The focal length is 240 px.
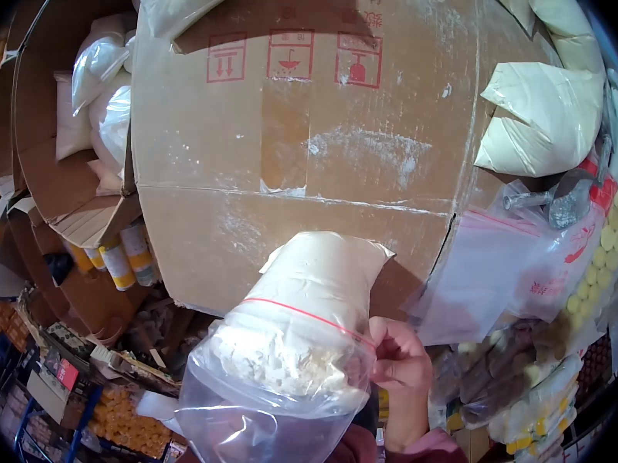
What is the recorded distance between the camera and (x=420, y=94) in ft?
0.70

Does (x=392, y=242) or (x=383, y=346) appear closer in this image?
(x=383, y=346)

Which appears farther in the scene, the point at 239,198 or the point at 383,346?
the point at 239,198

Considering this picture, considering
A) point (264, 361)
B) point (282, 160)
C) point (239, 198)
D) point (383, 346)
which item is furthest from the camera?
point (239, 198)

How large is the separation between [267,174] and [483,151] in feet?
0.91

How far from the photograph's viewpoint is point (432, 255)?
0.32 metres

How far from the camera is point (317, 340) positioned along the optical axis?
167 millimetres

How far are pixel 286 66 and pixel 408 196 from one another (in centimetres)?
21.0

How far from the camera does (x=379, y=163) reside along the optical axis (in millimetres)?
259

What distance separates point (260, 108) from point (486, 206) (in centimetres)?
32.7

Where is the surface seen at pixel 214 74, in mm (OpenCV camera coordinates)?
(-107, -181, 215)

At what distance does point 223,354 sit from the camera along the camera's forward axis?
17.3cm

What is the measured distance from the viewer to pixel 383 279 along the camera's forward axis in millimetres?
345

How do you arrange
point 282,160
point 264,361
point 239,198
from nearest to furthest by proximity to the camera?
point 264,361
point 282,160
point 239,198

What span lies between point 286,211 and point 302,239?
0.05 m

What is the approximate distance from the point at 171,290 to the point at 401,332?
410 millimetres

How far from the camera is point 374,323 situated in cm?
19.1

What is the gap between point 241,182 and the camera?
278mm

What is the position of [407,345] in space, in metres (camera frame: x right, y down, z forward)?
(0.098, 0.112, 0.201)

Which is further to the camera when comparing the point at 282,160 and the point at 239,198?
the point at 239,198

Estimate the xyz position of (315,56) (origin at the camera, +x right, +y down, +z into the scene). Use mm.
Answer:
(9, -186, 203)

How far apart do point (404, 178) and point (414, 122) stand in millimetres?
69

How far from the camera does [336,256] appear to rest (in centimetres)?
24.3
